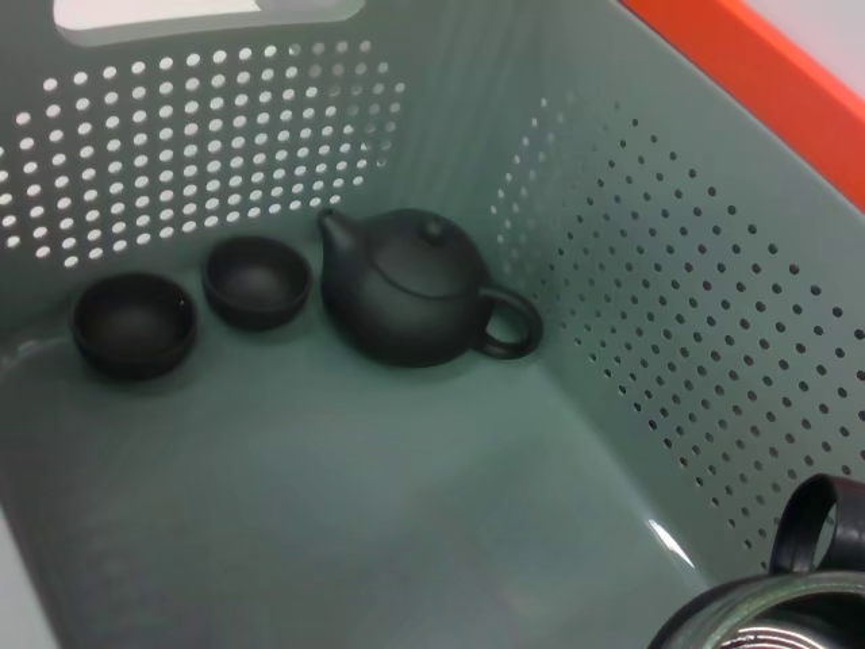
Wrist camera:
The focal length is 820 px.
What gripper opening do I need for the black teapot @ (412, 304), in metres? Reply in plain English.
To grasp the black teapot @ (412, 304), the gripper must open about 0.086 m.
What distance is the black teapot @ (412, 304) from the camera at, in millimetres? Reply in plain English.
From where the picture was taken, the black teapot @ (412, 304) is about 363 mm away.
